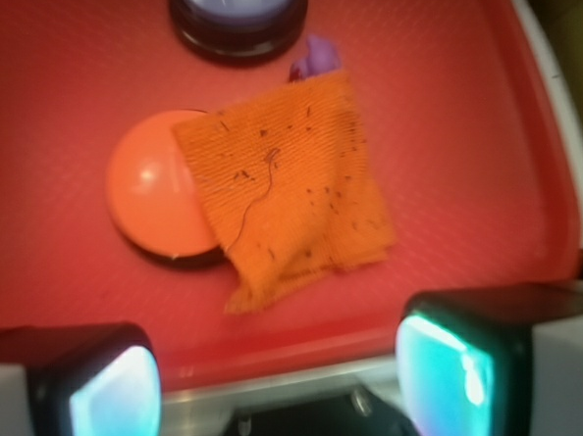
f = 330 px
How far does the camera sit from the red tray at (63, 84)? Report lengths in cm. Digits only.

18.8

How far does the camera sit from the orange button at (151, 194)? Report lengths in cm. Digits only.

15.0

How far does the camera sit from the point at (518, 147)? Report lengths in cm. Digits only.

22.1

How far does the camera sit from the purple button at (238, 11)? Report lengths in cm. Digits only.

18.2

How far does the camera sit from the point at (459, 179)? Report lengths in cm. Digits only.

21.1

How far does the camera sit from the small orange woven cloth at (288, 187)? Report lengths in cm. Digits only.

15.1

